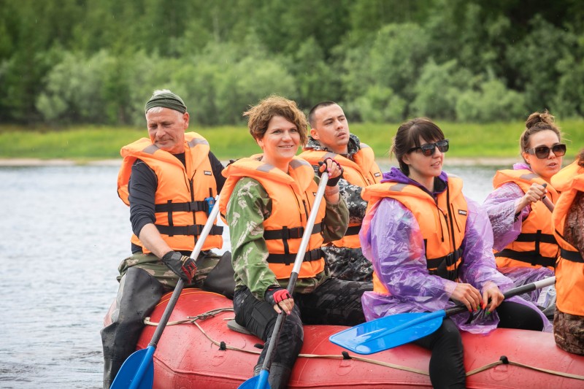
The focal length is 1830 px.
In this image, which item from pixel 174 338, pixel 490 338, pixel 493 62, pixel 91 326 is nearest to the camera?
pixel 490 338

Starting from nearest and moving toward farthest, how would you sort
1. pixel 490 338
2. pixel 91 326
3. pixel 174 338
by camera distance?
1. pixel 490 338
2. pixel 174 338
3. pixel 91 326

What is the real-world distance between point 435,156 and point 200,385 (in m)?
1.68

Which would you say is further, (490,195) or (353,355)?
(490,195)

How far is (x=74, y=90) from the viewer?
73.1 metres

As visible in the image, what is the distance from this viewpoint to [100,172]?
173 ft

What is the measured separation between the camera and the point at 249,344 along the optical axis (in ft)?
25.4

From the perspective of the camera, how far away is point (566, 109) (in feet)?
168

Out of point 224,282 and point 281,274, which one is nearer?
point 281,274

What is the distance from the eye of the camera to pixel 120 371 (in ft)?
27.2

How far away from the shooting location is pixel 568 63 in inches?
2085

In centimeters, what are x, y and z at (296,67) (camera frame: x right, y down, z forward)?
(18, -477, 6875)

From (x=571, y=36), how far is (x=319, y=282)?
48564 mm

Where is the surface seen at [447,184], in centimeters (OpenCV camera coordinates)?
(62, -4, 725)

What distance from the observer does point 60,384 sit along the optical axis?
454 inches

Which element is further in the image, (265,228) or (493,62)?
(493,62)

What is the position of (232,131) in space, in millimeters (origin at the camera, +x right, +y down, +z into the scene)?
(-1813, -1936, 55750)

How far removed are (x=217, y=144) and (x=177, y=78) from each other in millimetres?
14795

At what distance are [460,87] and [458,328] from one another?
48496 millimetres

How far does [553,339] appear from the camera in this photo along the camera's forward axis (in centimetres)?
670

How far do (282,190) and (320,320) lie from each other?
0.67 metres

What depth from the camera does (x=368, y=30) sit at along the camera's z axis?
70.7m

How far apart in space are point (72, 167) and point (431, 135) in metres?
49.7
